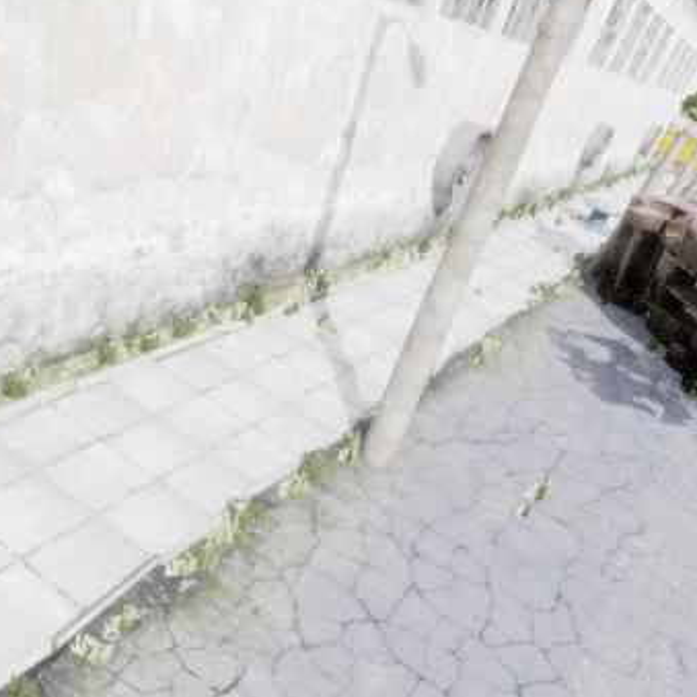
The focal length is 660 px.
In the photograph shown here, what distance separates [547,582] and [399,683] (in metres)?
3.13

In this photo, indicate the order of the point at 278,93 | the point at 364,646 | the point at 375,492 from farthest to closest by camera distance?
the point at 278,93 → the point at 375,492 → the point at 364,646

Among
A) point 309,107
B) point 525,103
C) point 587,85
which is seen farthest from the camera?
point 587,85

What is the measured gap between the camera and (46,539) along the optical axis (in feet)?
22.4

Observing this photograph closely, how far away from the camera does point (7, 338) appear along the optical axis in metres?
8.76

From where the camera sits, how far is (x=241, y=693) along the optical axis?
5889 millimetres

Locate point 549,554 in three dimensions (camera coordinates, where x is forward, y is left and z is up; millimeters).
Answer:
(9308, -2955, -3045)

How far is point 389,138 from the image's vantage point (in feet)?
51.5

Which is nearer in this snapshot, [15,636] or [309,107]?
[15,636]

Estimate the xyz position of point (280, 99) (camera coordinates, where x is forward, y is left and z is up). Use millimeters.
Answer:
(11644, 1122, 3912)

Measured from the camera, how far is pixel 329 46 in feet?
40.0

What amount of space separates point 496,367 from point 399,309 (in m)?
2.64

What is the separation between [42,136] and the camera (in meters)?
8.06

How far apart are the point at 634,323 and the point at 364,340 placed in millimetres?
10653

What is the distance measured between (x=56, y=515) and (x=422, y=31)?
12.1 meters

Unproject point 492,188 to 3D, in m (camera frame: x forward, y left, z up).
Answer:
(8.09, -1.65, 1.76)

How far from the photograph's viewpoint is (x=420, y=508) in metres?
9.31

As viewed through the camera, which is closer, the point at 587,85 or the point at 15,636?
the point at 15,636

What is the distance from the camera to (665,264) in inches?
787

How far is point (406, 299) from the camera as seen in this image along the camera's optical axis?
16.3 m

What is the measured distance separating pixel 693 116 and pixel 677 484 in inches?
3066

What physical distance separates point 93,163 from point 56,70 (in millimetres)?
1189

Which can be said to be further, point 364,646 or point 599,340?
point 599,340
